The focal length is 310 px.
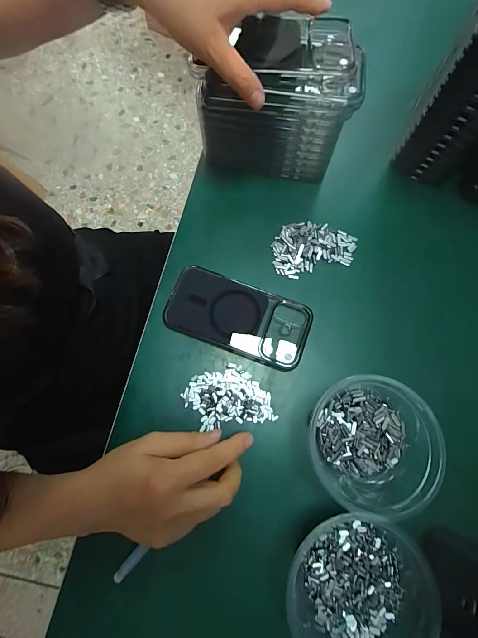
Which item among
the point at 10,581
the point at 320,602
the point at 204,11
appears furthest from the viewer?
the point at 10,581

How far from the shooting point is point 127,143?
4.198 ft

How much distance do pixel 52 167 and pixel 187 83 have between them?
715 millimetres

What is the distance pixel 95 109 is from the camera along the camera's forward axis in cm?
136.9

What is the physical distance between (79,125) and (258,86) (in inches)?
57.00

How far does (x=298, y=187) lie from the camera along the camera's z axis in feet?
1.255

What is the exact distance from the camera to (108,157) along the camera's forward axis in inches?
50.02

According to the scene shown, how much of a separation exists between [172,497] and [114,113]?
1611mm

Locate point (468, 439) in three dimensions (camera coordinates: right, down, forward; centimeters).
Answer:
(25.1, 13.2, 33.5)

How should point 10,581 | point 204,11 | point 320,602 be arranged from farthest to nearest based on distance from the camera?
point 10,581 > point 320,602 > point 204,11

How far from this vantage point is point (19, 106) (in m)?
1.367

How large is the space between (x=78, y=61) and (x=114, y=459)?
186.9 centimetres

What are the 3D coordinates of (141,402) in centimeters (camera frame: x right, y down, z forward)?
(-9.8, 8.3, 30.8)

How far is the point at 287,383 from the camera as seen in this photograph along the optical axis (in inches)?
13.12

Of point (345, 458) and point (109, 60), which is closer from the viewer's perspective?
point (345, 458)

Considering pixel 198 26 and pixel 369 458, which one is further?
pixel 369 458

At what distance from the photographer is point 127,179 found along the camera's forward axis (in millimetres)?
1266

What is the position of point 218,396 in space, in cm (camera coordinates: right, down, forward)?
(-2.0, 7.8, 30.9)

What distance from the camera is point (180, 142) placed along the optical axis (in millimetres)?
1308

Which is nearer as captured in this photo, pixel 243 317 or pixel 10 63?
pixel 243 317

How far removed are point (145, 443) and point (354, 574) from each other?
206mm

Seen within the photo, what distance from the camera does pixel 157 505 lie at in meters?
0.227

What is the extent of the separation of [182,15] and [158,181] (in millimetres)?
1127
